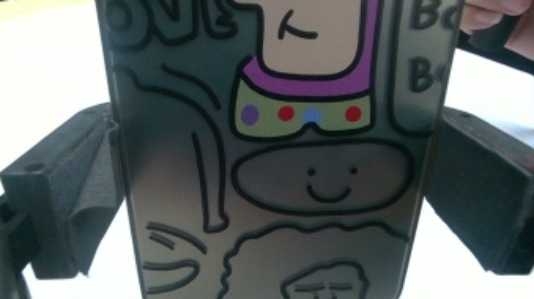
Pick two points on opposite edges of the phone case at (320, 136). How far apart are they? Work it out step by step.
True size ~ 7.1 cm
Edges: (120, 136), (432, 136)
Size in pixels = 432 - 120 = 312 px
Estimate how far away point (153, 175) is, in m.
0.078
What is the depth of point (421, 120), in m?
0.078
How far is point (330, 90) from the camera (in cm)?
7.2
